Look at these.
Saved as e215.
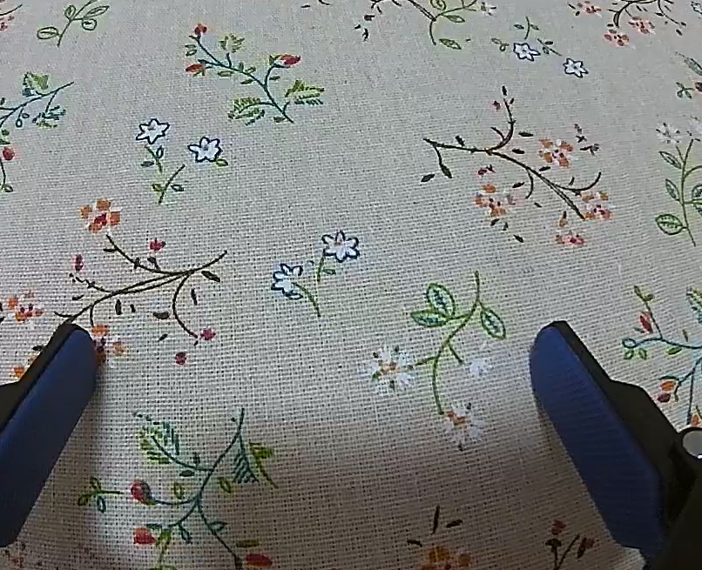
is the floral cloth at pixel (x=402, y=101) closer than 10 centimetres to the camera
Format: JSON {"value": false}
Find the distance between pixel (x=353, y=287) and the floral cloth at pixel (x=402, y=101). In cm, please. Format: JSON {"value_cm": 6.0}
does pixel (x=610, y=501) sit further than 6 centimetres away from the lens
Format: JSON {"value": true}
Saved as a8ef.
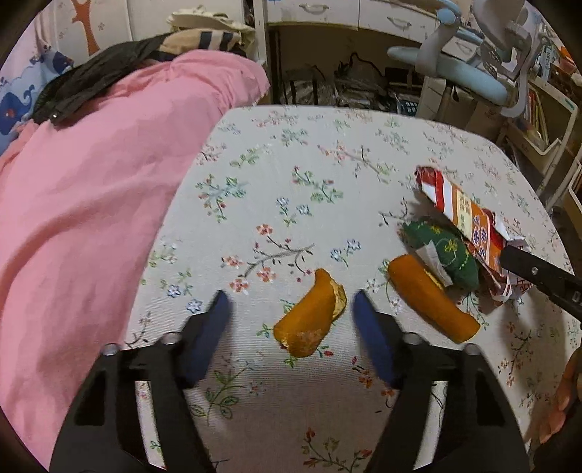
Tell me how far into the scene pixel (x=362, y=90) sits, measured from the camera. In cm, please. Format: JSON {"value_cm": 113.4}
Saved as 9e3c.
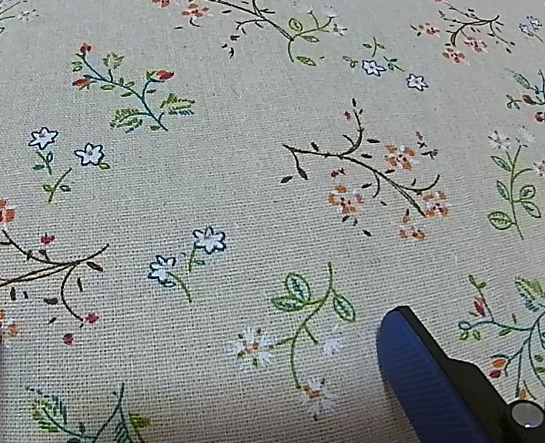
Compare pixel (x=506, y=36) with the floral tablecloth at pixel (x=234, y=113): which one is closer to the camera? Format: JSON {"value": "floral tablecloth at pixel (x=234, y=113)"}
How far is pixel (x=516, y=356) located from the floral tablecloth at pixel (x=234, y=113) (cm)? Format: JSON {"value_cm": 11.8}
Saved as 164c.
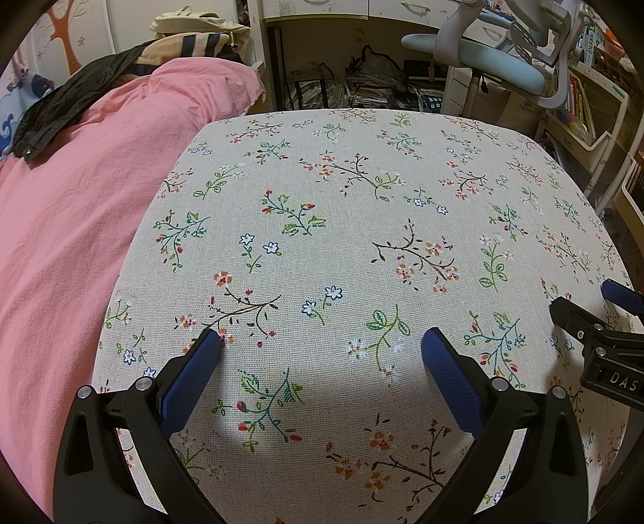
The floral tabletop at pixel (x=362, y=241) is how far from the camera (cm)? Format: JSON {"value_cm": 14.8}
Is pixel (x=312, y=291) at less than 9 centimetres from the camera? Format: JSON {"value": false}
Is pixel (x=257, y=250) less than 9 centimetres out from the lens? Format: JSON {"value": false}
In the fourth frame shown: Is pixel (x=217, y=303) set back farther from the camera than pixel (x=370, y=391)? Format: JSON {"value": true}
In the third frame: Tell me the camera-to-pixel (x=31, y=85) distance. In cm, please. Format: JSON {"value_cm": 14.7}
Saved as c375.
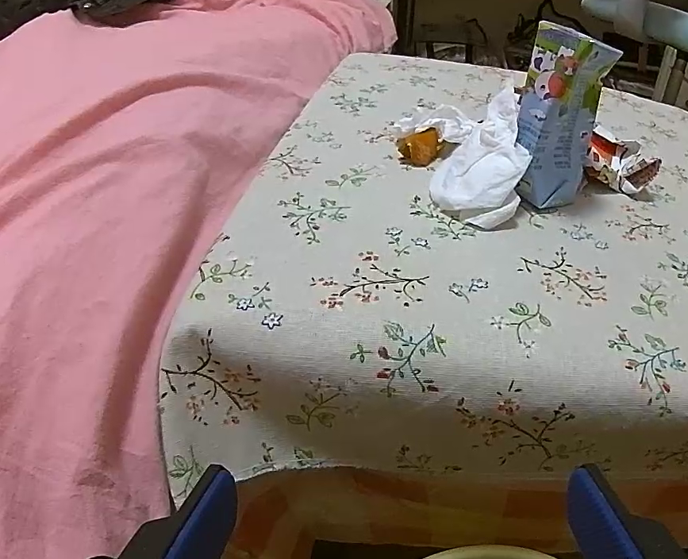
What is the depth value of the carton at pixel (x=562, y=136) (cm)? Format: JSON {"value_cm": 29.6}
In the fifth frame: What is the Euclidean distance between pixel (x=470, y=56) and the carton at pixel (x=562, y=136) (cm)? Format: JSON {"value_cm": 139.3}
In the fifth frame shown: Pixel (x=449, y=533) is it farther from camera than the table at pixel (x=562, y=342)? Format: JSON {"value": true}
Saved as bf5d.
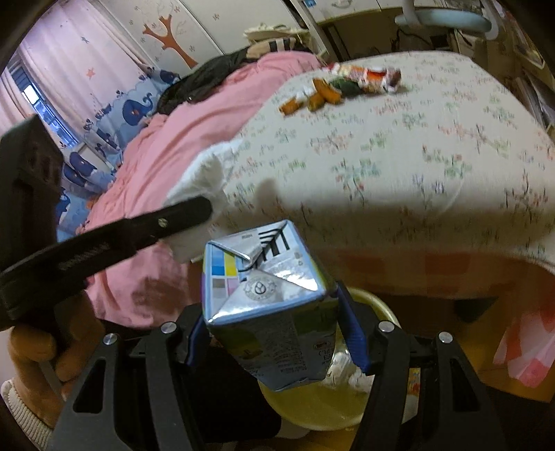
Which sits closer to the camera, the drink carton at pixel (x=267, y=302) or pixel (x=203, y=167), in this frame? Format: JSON {"value": "drink carton at pixel (x=267, y=302)"}
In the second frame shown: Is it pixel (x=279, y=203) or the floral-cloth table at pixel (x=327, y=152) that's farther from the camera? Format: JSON {"value": "floral-cloth table at pixel (x=327, y=152)"}
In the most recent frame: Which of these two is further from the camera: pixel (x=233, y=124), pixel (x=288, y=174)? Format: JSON {"value": "pixel (x=233, y=124)"}
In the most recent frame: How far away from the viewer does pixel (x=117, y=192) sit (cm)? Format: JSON {"value_cm": 75.6}
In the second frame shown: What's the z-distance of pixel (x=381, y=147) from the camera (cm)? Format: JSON {"value_cm": 22.8}
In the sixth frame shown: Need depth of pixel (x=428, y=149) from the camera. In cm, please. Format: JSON {"value_cm": 14.2}
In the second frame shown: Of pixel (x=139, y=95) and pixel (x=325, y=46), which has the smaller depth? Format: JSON {"value": "pixel (x=139, y=95)"}
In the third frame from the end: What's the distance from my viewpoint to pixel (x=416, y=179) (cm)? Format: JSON {"value_cm": 18.3}
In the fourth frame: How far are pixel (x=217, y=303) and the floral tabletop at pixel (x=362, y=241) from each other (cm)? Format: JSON {"value_cm": 9.1}
